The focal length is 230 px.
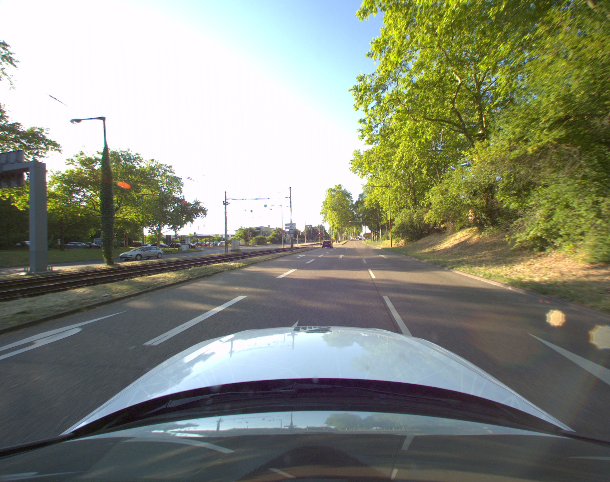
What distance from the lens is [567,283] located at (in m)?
6.21

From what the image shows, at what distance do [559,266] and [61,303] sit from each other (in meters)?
14.7

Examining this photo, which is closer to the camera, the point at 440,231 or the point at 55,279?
the point at 55,279

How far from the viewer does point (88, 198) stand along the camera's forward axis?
34240 millimetres

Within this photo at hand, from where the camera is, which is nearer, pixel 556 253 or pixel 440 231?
pixel 556 253

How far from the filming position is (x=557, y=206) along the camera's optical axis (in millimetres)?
9533

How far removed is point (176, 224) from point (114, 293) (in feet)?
155

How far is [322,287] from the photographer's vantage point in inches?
286

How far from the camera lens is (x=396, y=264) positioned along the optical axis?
1380 centimetres

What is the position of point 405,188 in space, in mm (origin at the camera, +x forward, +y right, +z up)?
(36586, 15440, 8136)

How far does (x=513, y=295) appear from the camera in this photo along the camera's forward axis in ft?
19.6

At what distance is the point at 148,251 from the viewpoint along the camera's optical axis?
25099 mm

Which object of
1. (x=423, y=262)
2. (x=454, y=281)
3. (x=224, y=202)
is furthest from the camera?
(x=224, y=202)

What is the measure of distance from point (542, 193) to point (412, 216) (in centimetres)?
2821

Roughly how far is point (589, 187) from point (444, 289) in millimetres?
6106

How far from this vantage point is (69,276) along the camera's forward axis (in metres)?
10.5

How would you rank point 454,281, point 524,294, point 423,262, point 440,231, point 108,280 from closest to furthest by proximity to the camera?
point 524,294, point 454,281, point 108,280, point 423,262, point 440,231

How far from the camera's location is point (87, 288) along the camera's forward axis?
6760 millimetres

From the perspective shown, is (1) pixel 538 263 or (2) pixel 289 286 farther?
(1) pixel 538 263

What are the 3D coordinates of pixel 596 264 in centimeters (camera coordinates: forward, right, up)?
(723, 909, -77)

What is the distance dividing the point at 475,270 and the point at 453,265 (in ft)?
4.67

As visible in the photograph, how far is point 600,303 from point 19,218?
65.8 m

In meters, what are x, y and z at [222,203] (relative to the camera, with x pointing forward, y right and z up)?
(29.81, -11.33, 4.61)
